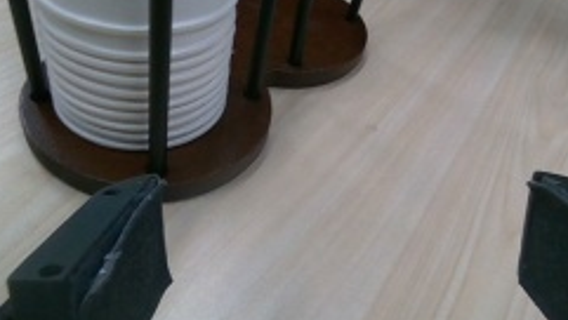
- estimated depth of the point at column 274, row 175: 221 millimeters
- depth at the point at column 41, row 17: 173 millimeters
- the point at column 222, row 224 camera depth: 198 millimeters
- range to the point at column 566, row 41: 361 millimeters
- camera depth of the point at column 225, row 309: 173 millimeters
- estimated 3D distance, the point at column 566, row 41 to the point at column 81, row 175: 338 millimeters
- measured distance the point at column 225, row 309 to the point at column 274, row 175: 68 millimeters
